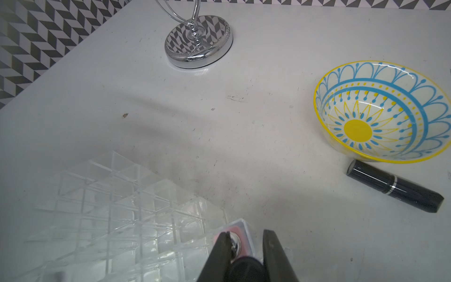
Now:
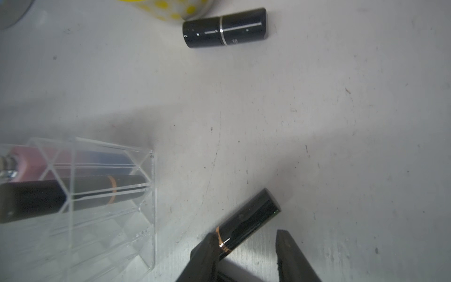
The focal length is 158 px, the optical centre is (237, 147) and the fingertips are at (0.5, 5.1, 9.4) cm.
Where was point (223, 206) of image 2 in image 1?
out of view
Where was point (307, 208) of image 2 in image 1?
out of view
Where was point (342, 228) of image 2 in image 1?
out of view
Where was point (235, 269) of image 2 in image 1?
out of view
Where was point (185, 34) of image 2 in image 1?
[355, 168]
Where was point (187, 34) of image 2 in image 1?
[356, 170]
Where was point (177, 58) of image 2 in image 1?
[324, 172]
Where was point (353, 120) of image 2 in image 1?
out of view
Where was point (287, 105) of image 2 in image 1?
out of view
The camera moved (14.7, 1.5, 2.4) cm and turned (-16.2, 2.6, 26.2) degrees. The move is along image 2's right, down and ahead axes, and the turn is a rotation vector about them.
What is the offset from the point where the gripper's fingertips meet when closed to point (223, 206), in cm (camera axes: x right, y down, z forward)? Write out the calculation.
Match in image 1: out of view, so can't triangulate
Estimated depth ≈ 13.3 cm
Right of the camera ≈ -1.2 cm
Down from the camera ≈ 4.7 cm
Offset = (right, down, depth) - fingertips = (-1.2, 4.7, 13.3) - (0.5, 5.1, 9.4) = (-1.7, -0.4, 3.9) cm
Between the fingers? no
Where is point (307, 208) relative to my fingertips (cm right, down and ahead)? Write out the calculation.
Match in image 1: out of view, so can't triangulate
Estimated depth ≈ 11.9 cm
Right of the camera ≈ 5.2 cm
Down from the camera ≈ 4.3 cm
Offset = (right, down, depth) - fingertips = (5.2, 4.3, 11.9) - (0.5, 5.1, 9.4) = (4.7, -0.8, 2.5) cm
Between the fingers? no
